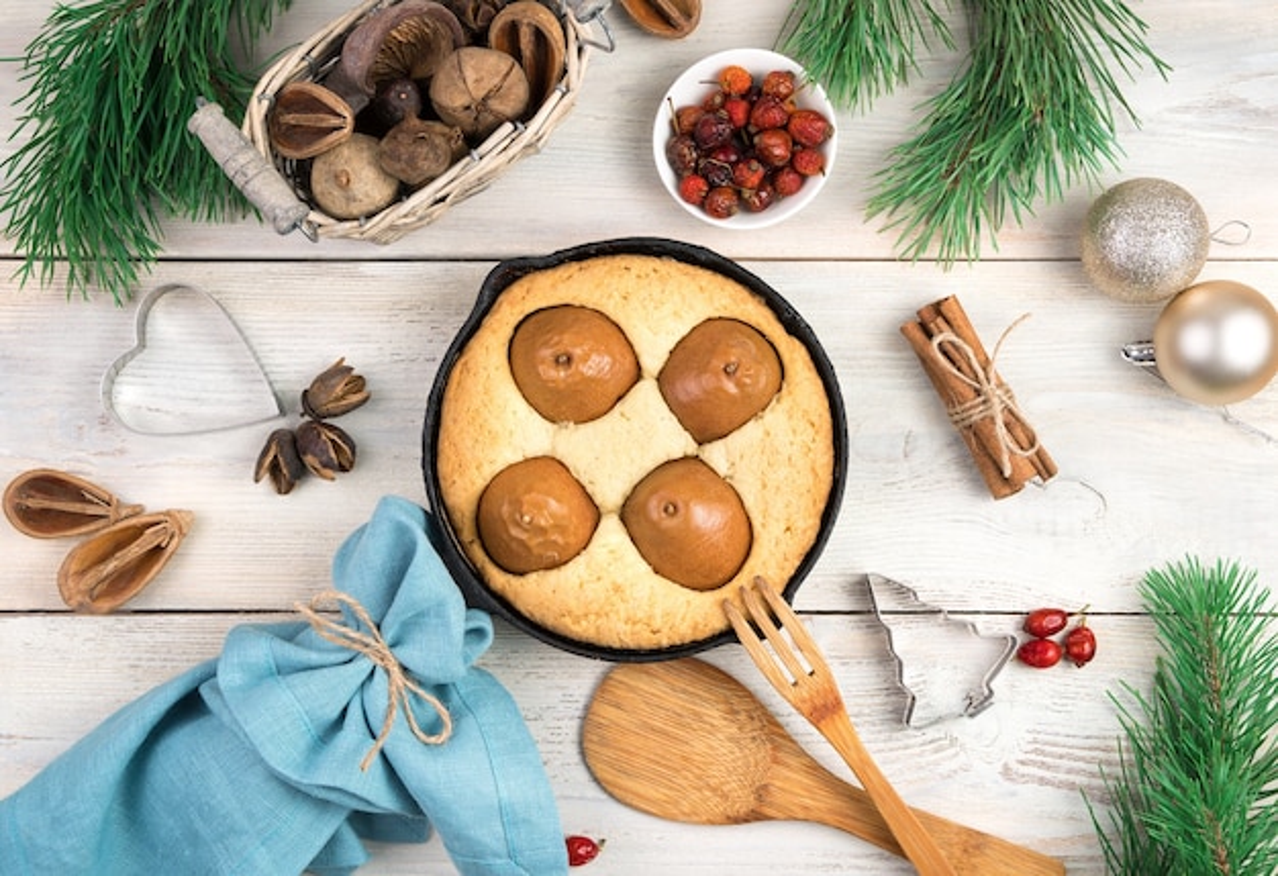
width (the pear cake @ (633, 450)) - 7 inches
width (the metal heart shaped cutter @ (186, 370)) - 3 inches
length estimate for the cinnamon stick bundle @ (976, 399) - 4 inches
camera-to-metal heart shaped cutter @ (186, 370) distance - 37 inches
d(the pear cake @ (633, 450), the metal heart shaped cutter @ (186, 370)) - 10 inches
